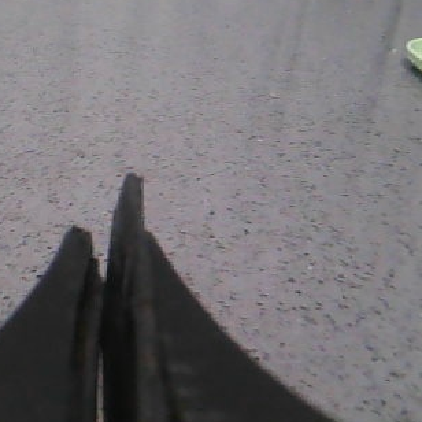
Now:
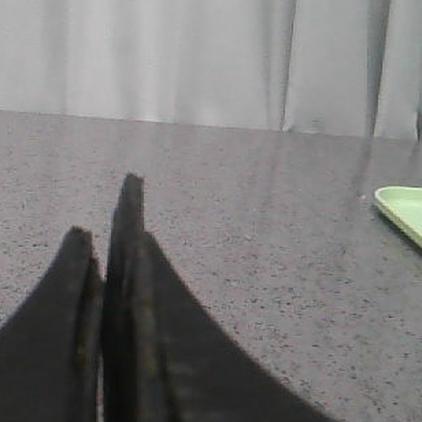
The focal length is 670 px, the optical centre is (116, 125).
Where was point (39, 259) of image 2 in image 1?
[59, 125]
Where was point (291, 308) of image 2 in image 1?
[319, 161]
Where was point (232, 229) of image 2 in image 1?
[257, 88]
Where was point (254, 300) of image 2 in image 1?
[280, 154]
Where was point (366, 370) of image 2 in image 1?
[397, 216]
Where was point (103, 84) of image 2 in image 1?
out of view
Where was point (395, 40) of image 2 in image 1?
out of view
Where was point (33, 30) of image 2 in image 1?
out of view
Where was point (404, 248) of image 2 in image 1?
out of view
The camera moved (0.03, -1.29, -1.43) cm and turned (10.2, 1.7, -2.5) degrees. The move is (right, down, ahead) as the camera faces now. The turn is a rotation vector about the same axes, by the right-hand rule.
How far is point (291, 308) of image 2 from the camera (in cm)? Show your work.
Match in image 1: (319, 161)
Lens distortion: small
Corrected for the turn = (319, 161) rotated by (-10.2, -1.7, 2.5) degrees = (298, 291)
Shift in y = 291 - 308 = -17 px
Pixels from centre = 291 - 125 = 166 px
Depth = (focal length · move down - pixels from centre · move ahead) / shift = (670 · (-1.29) - 166 · (-1.43)) / (-17) = (-864.3 - (-237.38)) / (-17) = -626.92 / (-17) = 36.9 cm
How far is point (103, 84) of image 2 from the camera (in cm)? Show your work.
Match in image 1: out of view, so can't triangulate
Depth by eye ≈ 78.0 cm
